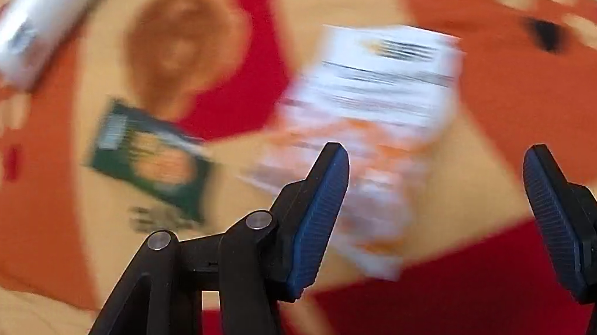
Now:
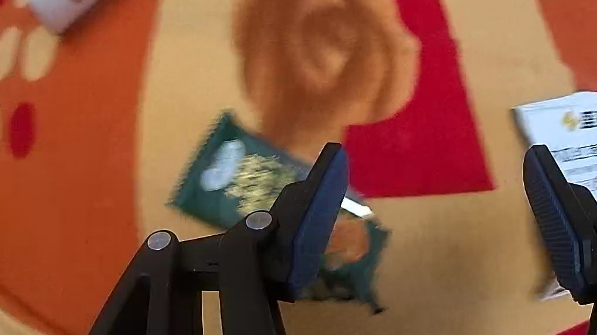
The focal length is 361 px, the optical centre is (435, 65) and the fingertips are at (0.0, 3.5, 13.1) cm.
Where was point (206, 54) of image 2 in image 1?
[110, 73]
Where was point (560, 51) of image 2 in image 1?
out of view
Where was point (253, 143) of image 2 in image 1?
[131, 118]
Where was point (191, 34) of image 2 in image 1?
[100, 63]
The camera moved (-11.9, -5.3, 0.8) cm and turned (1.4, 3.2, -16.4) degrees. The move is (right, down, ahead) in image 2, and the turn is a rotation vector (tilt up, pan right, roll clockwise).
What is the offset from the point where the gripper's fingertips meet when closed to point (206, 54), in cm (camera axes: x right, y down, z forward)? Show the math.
Same point in image 1: (110, 73)
Lens distortion: too large to triangulate
Estimated depth ≈ 16.0 cm
Right of the camera ≈ -11.9 cm
Down from the camera ≈ -0.6 cm
From the fingertips = (right, down, depth) − fingertips = (-11.9, -0.6, 16.0) − (0.0, 3.5, 13.1) = (-11.9, -4.1, 2.9) cm
Between the fingers? no
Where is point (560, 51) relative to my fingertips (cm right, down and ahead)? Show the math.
Same point in image 1: out of view, so can't triangulate
Estimated depth ≈ 25.2 cm
Right of the camera ≈ 9.1 cm
Down from the camera ≈ -1.1 cm
From the fingertips = (right, down, depth) − fingertips = (9.1, -1.1, 25.2) − (0.0, 3.5, 13.1) = (9.1, -4.6, 12.1) cm
Between the fingers? no
